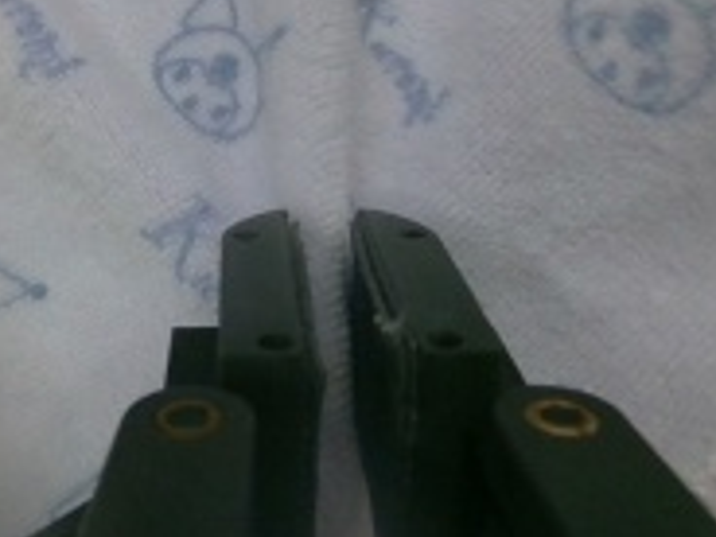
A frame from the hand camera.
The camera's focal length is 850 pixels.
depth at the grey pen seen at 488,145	Not in frame
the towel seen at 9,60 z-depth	13 cm
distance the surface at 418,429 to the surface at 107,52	9 cm
